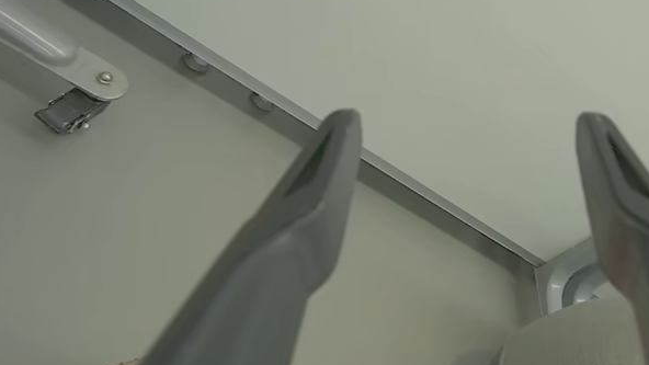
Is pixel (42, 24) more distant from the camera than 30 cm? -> yep
